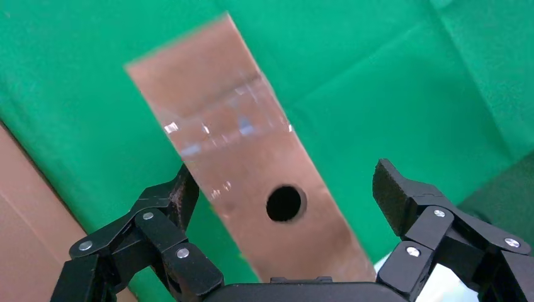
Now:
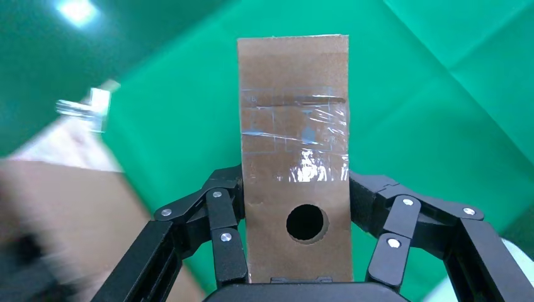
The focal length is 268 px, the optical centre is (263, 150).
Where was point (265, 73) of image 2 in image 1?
moved
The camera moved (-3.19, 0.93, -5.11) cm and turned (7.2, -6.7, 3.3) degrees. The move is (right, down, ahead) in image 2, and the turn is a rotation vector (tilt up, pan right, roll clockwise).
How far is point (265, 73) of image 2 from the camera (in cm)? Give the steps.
Match in image 1: it moved, so can't triangulate
Estimated depth ≈ 13.0 cm
